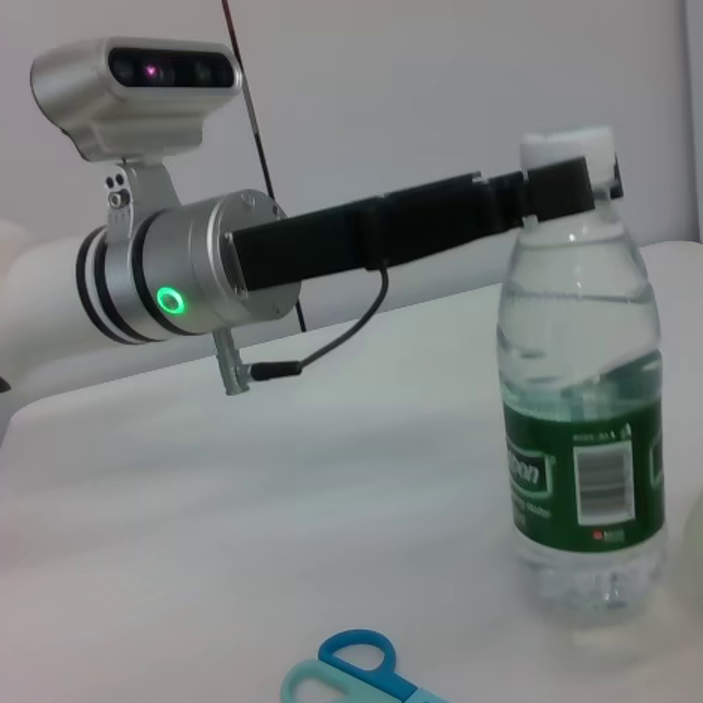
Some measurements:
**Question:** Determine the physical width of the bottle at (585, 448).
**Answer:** It measures about 5.7 cm.

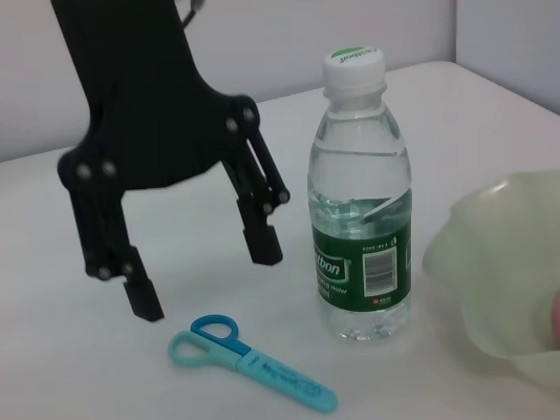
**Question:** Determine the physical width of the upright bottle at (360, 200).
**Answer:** It measures about 5.8 cm.

